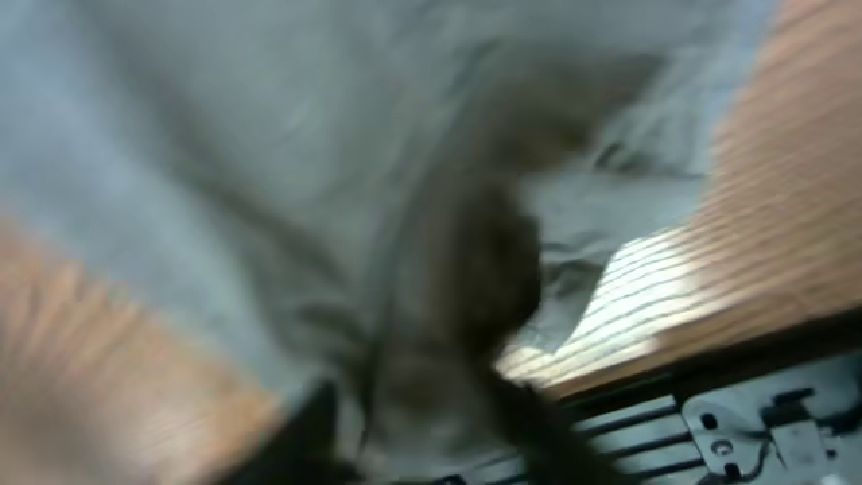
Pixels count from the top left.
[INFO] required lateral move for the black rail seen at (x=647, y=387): right
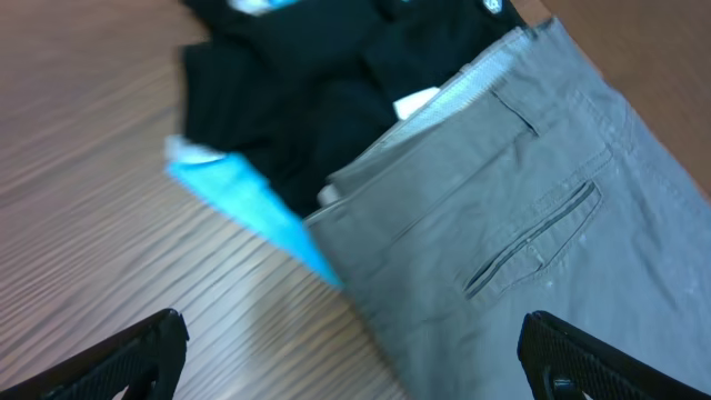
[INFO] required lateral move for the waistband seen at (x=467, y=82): right
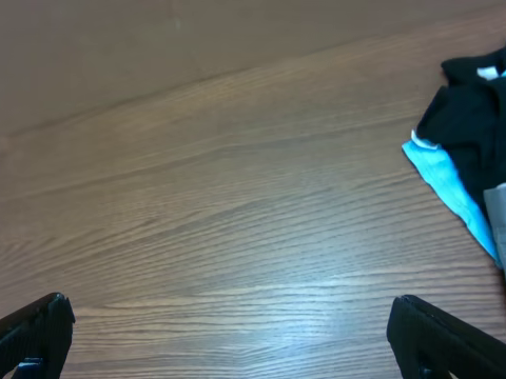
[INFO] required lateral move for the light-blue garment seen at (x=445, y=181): right
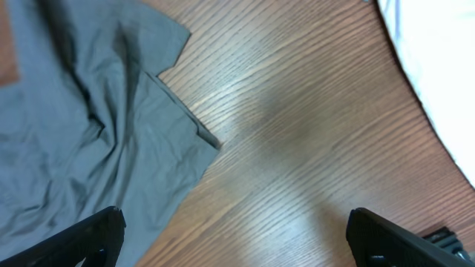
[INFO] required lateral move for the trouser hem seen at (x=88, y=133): left
